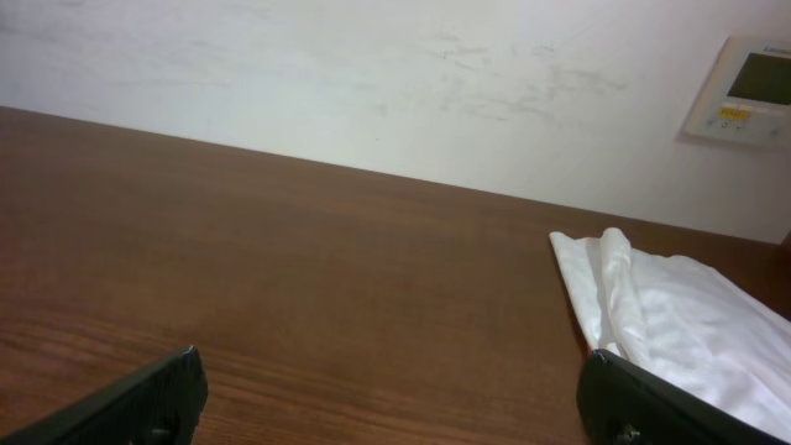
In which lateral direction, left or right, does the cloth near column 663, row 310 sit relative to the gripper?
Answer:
Should be right.
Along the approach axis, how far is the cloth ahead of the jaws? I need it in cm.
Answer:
24.8 cm from the fingertips.
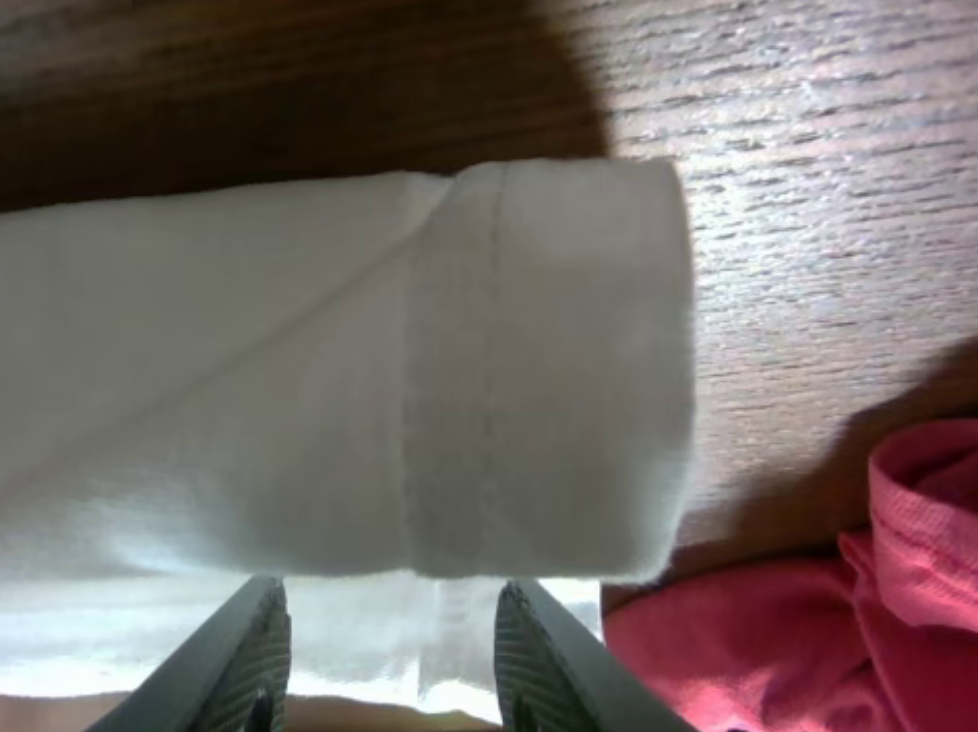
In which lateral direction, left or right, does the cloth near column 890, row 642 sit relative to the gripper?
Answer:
Should be right.
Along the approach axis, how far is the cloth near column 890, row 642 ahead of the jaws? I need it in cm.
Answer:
2.6 cm from the fingertips.
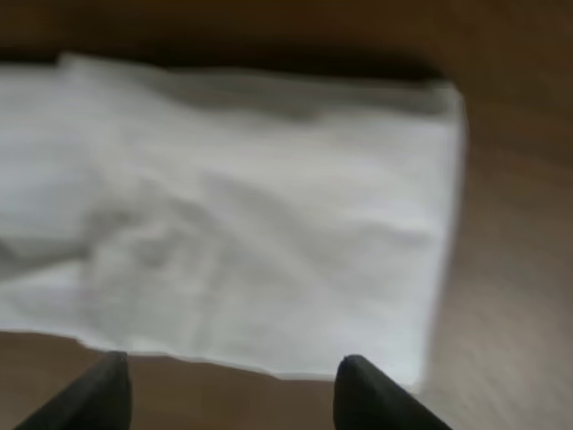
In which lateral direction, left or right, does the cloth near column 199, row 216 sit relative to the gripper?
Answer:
Should be left.
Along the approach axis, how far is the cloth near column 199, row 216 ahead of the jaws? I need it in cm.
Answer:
14.7 cm from the fingertips.
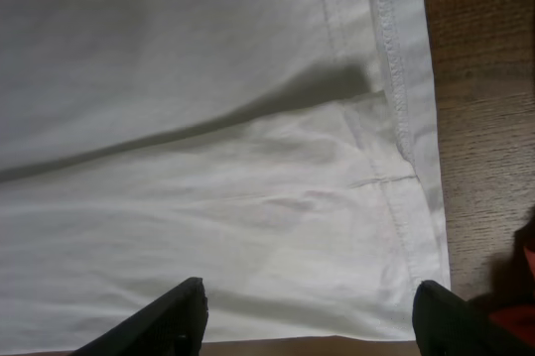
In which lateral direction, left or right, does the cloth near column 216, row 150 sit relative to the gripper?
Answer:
Should be left.
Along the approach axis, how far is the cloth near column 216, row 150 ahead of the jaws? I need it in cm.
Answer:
10.3 cm from the fingertips.
